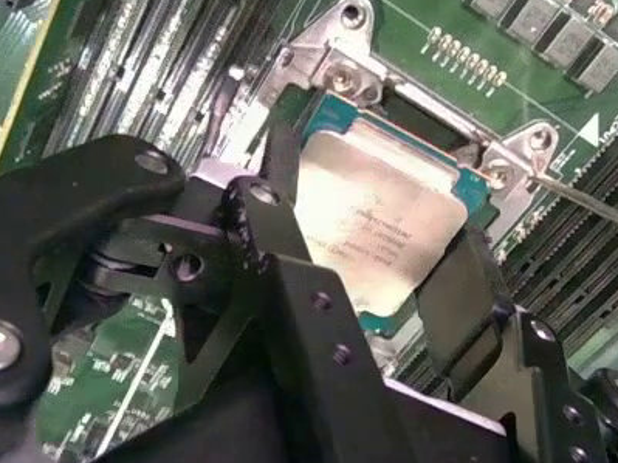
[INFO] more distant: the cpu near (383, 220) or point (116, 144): The cpu near (383, 220)
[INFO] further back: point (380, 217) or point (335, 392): Point (380, 217)
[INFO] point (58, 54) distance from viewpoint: 5 in
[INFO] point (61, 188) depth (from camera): 3 in
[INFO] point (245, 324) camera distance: 4 in
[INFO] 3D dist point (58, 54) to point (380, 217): 3 in
